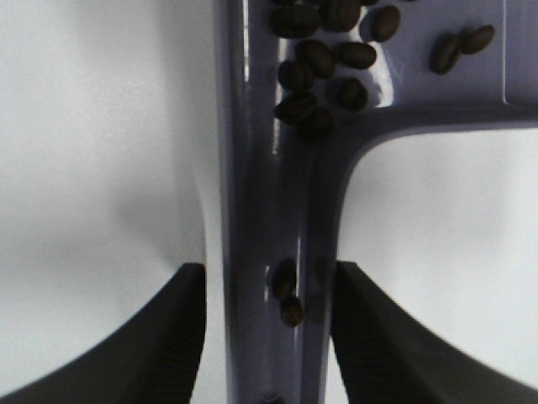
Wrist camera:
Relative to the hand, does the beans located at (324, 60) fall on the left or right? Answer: right
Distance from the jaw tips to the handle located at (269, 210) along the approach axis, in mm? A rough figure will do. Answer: 14
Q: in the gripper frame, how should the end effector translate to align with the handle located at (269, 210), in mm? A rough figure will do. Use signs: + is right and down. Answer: [1, -19]
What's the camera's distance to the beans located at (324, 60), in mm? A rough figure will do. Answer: 114
